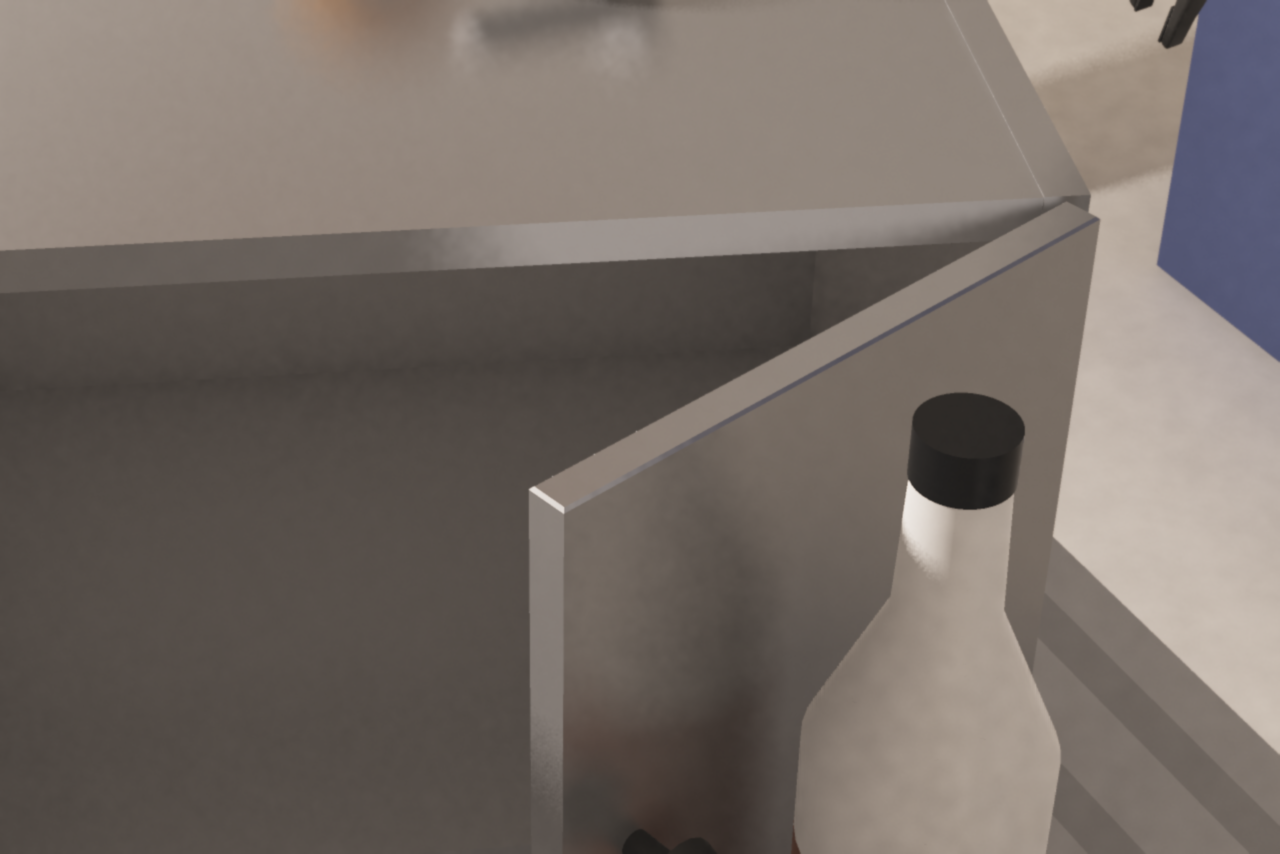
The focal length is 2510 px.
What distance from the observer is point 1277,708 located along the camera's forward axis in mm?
2003

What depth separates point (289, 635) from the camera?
1.027 metres

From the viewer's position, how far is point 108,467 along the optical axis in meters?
1.116

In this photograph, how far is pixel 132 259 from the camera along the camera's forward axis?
0.765 metres

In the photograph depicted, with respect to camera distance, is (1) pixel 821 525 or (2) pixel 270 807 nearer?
(1) pixel 821 525

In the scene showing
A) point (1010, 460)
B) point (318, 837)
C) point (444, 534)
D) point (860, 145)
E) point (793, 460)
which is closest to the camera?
point (1010, 460)

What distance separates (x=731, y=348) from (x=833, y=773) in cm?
50.4

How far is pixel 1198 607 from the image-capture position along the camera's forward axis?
210.3 centimetres

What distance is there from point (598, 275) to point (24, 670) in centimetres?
32.5

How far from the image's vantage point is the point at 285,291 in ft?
3.774

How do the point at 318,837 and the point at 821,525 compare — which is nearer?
the point at 821,525

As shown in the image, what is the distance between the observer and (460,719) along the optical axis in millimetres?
989

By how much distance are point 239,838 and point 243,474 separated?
0.225 metres

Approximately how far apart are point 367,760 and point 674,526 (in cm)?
31.1

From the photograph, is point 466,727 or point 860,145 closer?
point 860,145

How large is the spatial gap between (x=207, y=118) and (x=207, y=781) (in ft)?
0.894

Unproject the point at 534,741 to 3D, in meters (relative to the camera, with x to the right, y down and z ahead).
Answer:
(-0.030, 0.090, 0.721)

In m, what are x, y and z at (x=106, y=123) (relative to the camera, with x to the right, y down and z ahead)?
(-0.174, -0.099, 0.821)

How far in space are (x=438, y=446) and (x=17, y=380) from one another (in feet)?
0.658

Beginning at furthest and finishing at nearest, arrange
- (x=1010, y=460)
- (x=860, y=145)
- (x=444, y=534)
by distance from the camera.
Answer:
(x=444, y=534), (x=860, y=145), (x=1010, y=460)

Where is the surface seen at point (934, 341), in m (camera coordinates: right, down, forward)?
(0.088, -0.026, 0.751)

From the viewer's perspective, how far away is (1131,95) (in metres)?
2.824

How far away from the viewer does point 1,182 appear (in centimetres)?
78.9
